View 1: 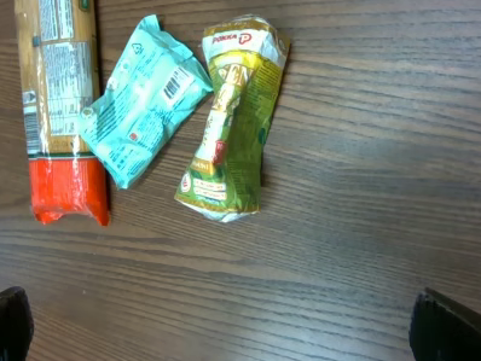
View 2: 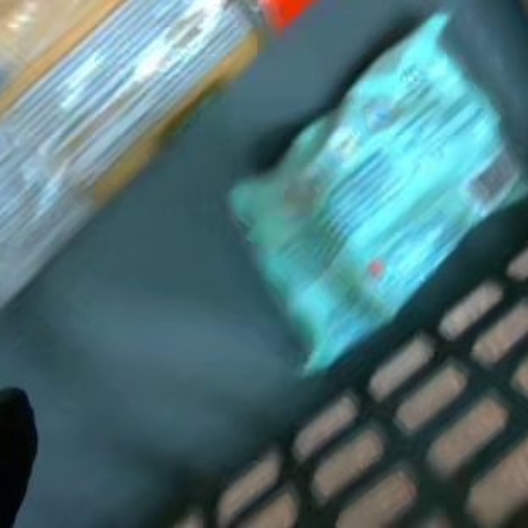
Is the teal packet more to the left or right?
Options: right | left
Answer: right
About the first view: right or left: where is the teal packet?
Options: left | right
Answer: left
